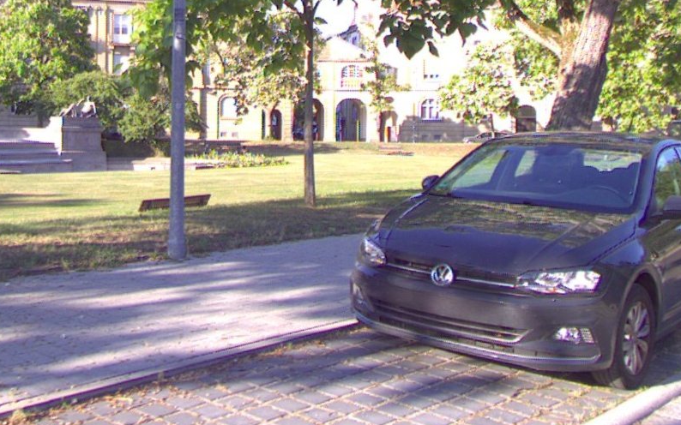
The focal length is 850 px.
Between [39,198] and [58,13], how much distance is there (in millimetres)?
41222

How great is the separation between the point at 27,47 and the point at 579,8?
4706 cm

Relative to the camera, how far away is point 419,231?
225 inches

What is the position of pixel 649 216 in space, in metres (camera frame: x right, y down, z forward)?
(1.84, 0.00, 5.86)

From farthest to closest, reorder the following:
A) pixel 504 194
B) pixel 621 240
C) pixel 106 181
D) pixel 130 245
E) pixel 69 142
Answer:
pixel 69 142 → pixel 106 181 → pixel 130 245 → pixel 504 194 → pixel 621 240

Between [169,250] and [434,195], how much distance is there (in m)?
3.27

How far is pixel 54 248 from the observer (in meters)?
7.89

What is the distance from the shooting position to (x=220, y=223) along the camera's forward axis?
33.1ft

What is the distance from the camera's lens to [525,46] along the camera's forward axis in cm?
7801

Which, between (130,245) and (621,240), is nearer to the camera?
(621,240)

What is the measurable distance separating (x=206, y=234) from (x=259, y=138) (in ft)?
212

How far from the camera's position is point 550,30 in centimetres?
2146

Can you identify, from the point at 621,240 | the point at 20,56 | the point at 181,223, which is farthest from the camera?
the point at 20,56

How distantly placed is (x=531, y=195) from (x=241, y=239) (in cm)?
405

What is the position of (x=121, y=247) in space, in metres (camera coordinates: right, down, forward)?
(-2.16, 0.36, 8.31)

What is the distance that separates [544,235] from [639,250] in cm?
53

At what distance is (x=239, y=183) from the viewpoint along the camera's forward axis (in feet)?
103

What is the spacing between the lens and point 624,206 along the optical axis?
5.95m

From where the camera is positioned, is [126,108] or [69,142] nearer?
[69,142]

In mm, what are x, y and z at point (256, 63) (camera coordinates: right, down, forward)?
(-1440, -2451, 14639)

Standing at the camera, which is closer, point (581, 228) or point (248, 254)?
point (581, 228)

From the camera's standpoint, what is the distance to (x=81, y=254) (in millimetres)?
7845

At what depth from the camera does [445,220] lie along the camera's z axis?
5711 mm
